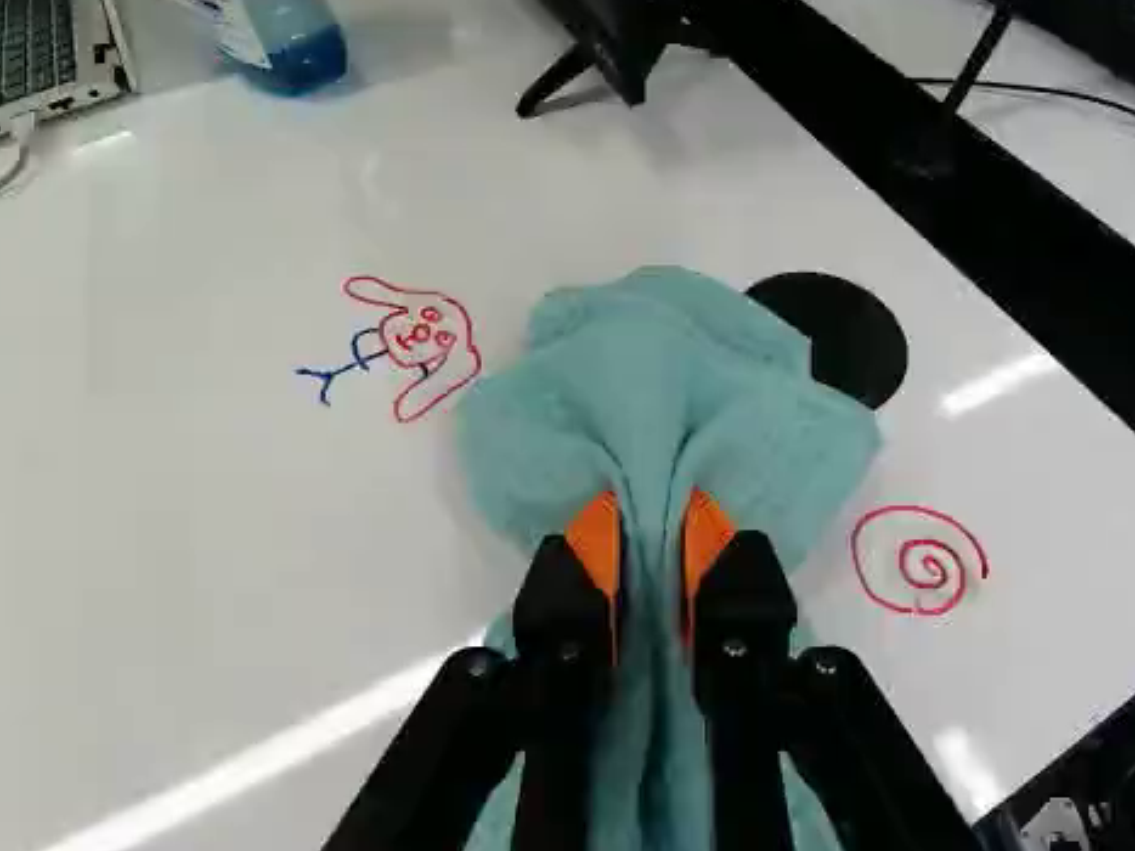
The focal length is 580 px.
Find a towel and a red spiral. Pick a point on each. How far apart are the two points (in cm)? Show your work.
Towel: pixel (667, 390), depth ≈ 19.7 cm
Red spiral: pixel (932, 584), depth ≈ 22.8 cm
Difference in the image plane ≈ 13.0 cm
Depth difference = 22.8 − 19.7 = 3.1 cm
Distance = √(difference in the image plane² + depth difference²) = √(13.0² + 3.1²) = 13.4 cm
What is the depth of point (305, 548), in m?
0.24
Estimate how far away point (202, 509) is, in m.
0.25
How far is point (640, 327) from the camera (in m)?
0.21
